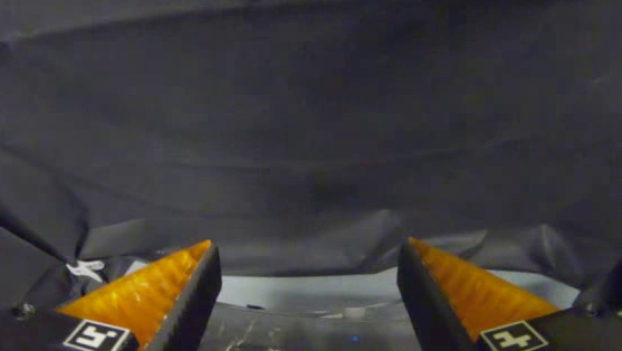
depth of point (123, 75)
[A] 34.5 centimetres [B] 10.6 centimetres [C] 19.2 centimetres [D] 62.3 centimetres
A
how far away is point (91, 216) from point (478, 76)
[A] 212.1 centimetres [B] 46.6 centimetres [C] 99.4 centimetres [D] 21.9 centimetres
C
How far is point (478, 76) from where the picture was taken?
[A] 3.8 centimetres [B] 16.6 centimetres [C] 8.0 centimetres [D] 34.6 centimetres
D
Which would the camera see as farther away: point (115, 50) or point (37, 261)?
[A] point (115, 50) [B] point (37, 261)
B
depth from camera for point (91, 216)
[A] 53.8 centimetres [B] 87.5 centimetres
B
